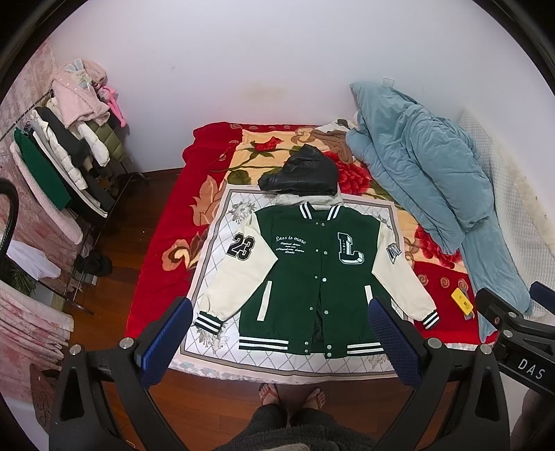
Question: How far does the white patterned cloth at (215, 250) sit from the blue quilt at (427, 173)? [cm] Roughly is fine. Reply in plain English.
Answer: Straight-line distance, the blue quilt at (427, 173) to the white patterned cloth at (215, 250): 151 centimeters.

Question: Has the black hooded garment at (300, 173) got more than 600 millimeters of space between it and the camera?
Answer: Yes.

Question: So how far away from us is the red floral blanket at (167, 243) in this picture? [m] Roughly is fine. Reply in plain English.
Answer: Along the camera's viewing axis, the red floral blanket at (167, 243) is 1.24 meters out.

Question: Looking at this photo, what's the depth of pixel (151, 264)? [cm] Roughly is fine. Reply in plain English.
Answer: Looking through the camera, pixel (151, 264) is about 115 centimeters away.

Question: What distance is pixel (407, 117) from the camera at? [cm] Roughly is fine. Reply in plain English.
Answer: Seen from the camera, pixel (407, 117) lies at a depth of 125 centimeters.

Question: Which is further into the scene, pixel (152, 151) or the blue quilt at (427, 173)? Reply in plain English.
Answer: For pixel (152, 151) versus the blue quilt at (427, 173), the deeper object is pixel (152, 151).

